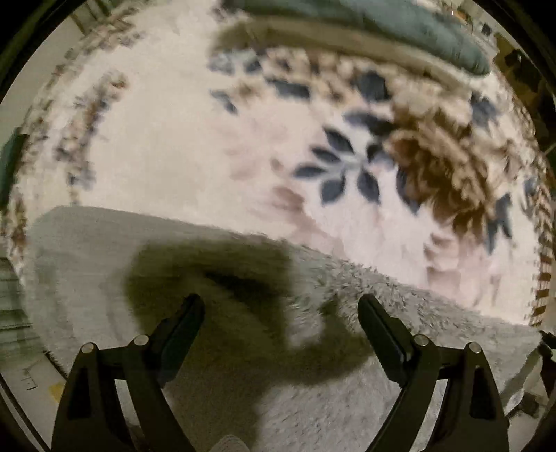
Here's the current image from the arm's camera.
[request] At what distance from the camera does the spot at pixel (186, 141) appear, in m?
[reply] It's 0.182 meters away.
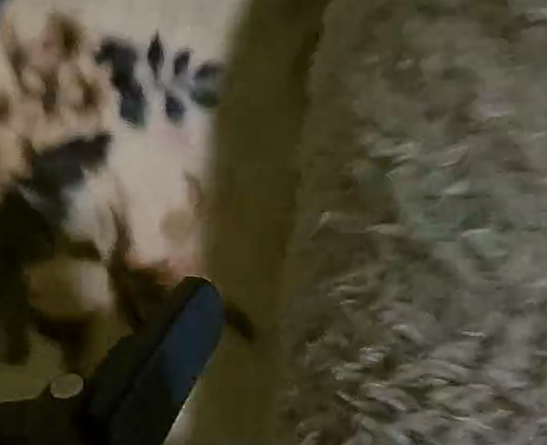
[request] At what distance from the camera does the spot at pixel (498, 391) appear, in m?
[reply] It's 0.082 meters away.
